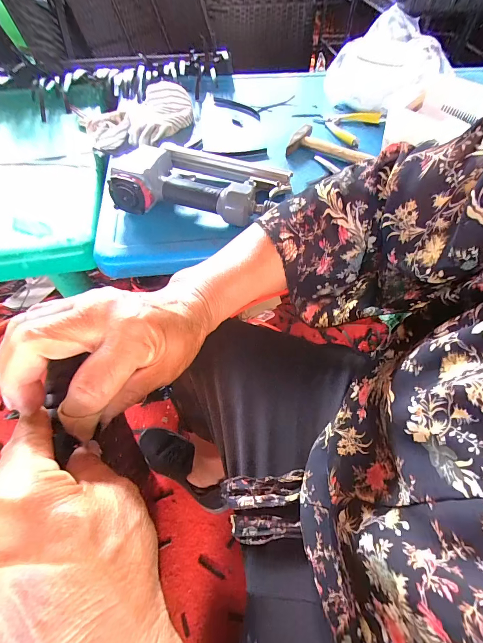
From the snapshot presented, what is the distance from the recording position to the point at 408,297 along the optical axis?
1.016 feet

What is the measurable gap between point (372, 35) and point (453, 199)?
2.344 feet

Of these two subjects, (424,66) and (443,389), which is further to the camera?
(424,66)

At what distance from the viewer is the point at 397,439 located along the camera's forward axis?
206 millimetres

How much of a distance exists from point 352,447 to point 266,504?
0.355 feet

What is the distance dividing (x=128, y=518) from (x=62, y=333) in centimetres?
9.1

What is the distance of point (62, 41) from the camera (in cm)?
83.9

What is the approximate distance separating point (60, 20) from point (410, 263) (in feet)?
3.775

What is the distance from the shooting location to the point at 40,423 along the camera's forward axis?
16.1 centimetres

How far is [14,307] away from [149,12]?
1674 mm

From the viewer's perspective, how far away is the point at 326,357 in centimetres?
39.5

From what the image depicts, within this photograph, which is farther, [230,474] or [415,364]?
[230,474]

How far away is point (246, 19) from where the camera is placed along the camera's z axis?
6.480 feet

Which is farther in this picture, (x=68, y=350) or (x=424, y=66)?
(x=424, y=66)

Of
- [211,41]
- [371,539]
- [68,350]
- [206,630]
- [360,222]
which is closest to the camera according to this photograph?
[68,350]

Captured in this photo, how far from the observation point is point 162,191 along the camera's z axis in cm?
43.7

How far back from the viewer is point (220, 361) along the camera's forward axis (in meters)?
0.390

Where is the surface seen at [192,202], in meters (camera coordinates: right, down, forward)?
(-0.070, -0.169, 0.442)

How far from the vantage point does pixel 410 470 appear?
0.190 metres

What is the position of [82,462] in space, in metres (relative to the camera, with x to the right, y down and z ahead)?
(-0.082, 0.073, 0.160)

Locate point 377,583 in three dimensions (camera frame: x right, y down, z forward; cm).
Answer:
(7.7, 14.8, 17.5)

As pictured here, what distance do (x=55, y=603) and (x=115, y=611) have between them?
20 mm

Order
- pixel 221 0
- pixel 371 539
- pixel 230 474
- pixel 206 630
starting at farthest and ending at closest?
pixel 221 0 → pixel 206 630 → pixel 230 474 → pixel 371 539
